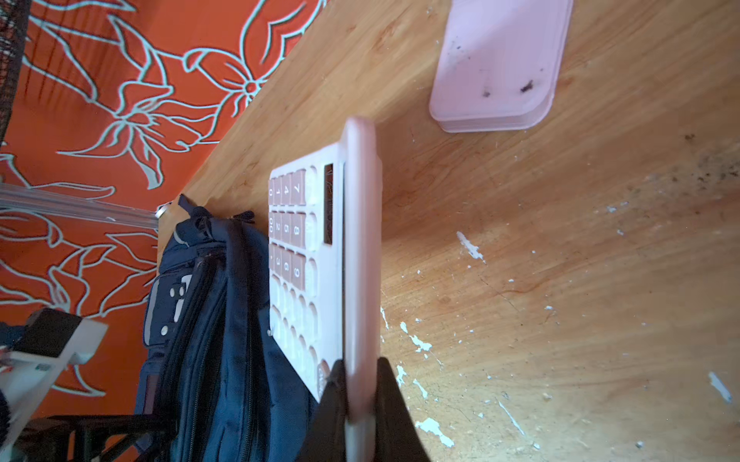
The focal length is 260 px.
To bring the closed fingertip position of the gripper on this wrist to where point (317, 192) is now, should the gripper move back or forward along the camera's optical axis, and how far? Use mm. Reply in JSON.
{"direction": "forward", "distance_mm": 21}

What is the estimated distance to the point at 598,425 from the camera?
15.5 centimetres

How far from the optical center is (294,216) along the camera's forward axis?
14.6cm

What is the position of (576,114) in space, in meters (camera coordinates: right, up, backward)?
(0.157, 0.074, -0.189)

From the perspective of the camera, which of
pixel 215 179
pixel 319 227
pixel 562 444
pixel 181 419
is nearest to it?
pixel 319 227

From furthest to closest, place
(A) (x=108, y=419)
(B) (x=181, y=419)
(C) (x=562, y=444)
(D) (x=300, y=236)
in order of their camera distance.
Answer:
(B) (x=181, y=419) → (A) (x=108, y=419) → (C) (x=562, y=444) → (D) (x=300, y=236)

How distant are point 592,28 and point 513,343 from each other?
22.6 cm

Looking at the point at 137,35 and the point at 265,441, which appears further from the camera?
the point at 137,35

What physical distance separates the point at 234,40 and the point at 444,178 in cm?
44.8

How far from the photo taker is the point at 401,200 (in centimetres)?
26.6

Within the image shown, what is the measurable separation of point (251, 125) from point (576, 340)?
53.8cm

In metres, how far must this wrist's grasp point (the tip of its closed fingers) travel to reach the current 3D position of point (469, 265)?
0.152

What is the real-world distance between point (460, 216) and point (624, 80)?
13.6 centimetres

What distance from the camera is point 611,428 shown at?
15.1cm

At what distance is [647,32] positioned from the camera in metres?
0.172

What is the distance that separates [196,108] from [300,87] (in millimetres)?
270

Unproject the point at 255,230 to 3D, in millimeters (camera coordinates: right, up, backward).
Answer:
(-142, -10, -350)

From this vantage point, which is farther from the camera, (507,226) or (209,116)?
(209,116)

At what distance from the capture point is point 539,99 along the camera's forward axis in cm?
18.2

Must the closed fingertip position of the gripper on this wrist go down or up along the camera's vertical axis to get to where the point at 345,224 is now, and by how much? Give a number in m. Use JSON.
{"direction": "up", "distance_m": 0.050}

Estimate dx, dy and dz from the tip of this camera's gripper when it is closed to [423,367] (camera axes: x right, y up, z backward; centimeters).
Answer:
(5.5, -6.6, -12.8)

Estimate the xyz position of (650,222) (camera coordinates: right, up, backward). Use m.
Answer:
(0.175, 0.000, -0.156)

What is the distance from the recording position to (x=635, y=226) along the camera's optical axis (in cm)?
15.9

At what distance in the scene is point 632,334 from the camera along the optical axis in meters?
0.153

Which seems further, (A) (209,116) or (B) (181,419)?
(A) (209,116)

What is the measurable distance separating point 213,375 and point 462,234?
311mm

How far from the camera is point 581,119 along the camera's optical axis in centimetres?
18.6
